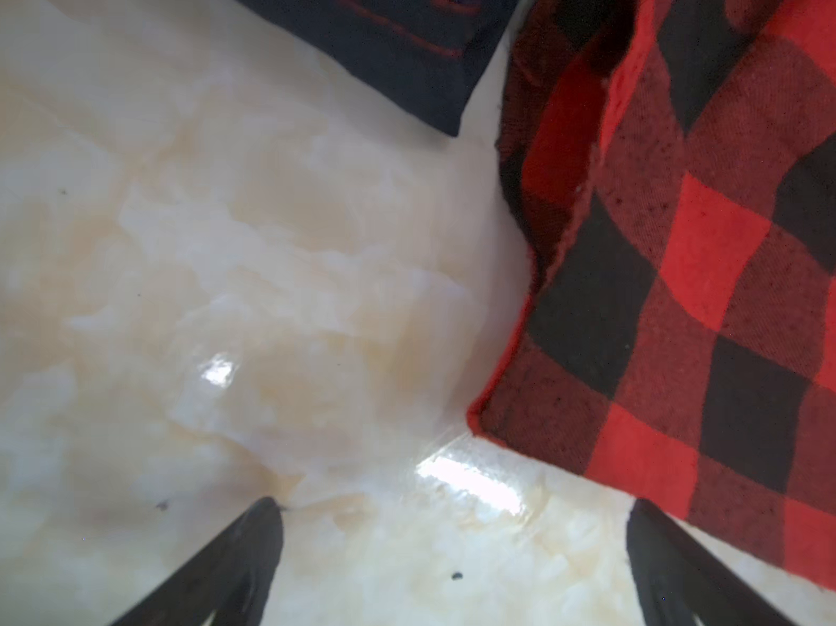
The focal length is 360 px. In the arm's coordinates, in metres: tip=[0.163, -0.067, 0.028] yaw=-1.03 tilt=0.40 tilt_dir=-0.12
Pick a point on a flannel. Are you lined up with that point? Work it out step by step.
Flannel: at (737, 146)
Going straight down, the gripper lands at: (429, 472)
Offset right in the image ≈ 0.105 m
Offset up in the image ≈ 0.099 m
Image right, in the arm's axes = (cos(yaw), sin(yaw)) = (cos(-1.03), sin(-1.03)) = (0.515, -0.857)
Image up, in the arm's axes = (-sin(yaw), cos(yaw)) = (0.857, 0.515)
Move = offset right × image right + offset up × image up = 0.105 × (0.515, -0.857) + 0.099 × (0.857, 0.515) = (0.139, -0.039) m
Target = tip + move = (0.163, -0.067) + (0.139, -0.039) = (0.302, -0.106) m
Distance to move = √(0.139² + (-0.039)²) = 0.144 m
Lined up (within 0.02 m)? 0.144 ≥ 0.02, so no
